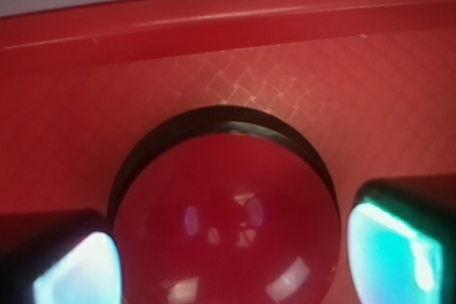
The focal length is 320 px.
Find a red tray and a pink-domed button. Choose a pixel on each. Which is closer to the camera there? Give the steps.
Red tray: pixel (405, 73), depth ≈ 13.1 cm
Pink-domed button: pixel (228, 228), depth ≈ 9.1 cm
Compare the depths: 9.1 < 13.1
Answer: pink-domed button
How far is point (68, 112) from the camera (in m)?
0.118
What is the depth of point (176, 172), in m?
0.091
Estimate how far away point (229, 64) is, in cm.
12.4
